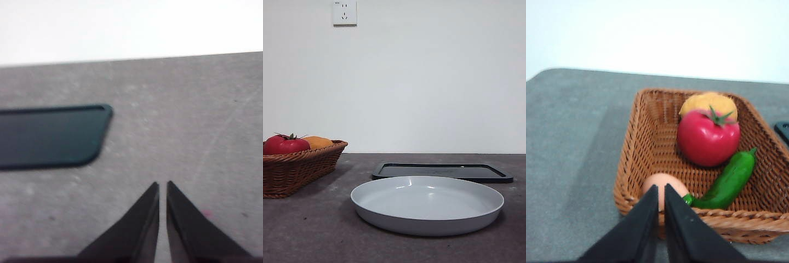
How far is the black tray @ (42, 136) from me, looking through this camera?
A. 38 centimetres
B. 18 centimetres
A.
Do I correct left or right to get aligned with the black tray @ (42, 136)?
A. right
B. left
B.
